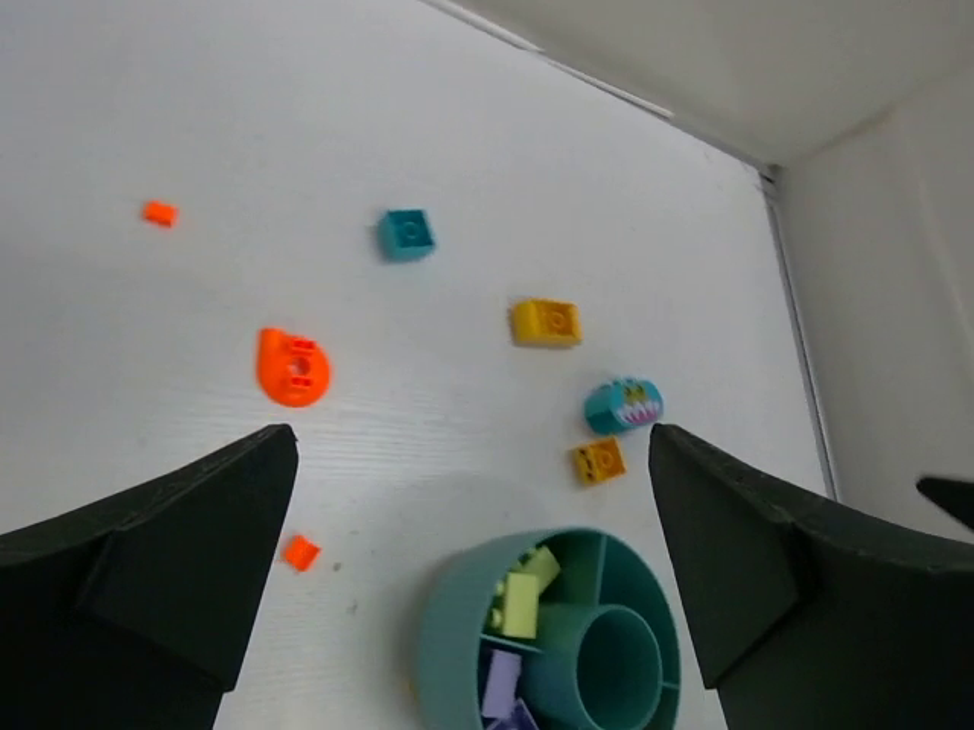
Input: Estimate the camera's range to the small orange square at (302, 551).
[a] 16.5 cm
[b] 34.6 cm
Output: [b]
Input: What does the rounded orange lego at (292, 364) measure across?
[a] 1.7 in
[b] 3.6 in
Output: [a]
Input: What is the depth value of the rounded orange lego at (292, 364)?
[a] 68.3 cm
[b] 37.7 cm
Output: [b]
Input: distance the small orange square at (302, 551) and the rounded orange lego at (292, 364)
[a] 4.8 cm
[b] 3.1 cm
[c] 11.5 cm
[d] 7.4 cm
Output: [c]
